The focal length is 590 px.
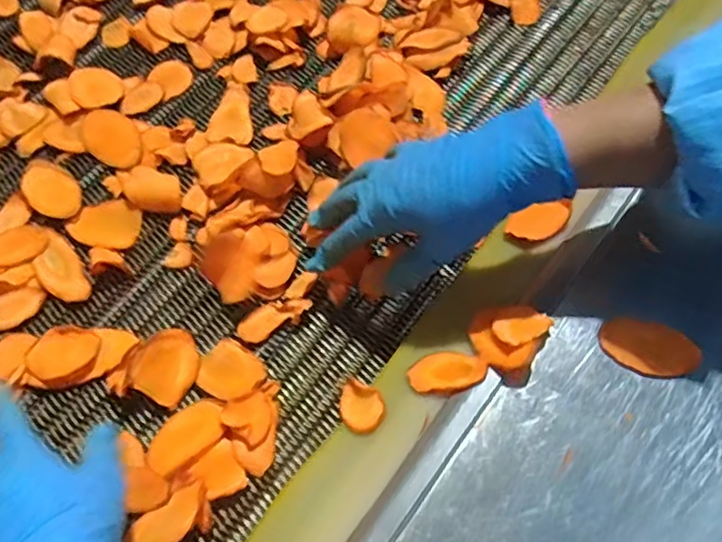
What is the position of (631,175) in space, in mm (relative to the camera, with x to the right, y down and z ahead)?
(153, -54, 333)

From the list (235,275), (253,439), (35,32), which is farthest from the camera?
(35,32)

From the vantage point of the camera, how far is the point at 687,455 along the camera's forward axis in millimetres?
340

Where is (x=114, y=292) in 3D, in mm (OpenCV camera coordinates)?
(-195, 17, 465)

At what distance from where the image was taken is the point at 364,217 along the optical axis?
38.5 centimetres

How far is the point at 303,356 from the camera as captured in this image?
44.8 cm

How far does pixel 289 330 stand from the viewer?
446mm

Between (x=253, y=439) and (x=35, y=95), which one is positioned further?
(x=35, y=95)

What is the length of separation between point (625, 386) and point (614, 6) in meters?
0.423

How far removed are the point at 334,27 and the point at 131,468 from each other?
417mm

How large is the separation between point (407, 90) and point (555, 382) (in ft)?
0.947

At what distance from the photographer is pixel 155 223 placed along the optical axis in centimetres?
49.4

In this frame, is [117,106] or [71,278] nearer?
[71,278]

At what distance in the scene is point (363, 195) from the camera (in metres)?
0.393

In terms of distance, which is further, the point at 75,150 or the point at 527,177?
the point at 75,150

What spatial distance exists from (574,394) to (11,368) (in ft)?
1.290

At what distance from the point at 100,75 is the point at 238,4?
0.506ft

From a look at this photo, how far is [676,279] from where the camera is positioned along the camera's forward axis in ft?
1.295

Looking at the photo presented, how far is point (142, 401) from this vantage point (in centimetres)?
42.2

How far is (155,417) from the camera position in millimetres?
421

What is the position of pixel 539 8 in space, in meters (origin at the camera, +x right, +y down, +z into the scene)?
(0.179, -0.262, 0.590)

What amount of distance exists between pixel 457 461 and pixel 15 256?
0.382 metres

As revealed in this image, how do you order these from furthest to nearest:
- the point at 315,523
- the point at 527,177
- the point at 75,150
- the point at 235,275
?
the point at 75,150, the point at 235,275, the point at 315,523, the point at 527,177
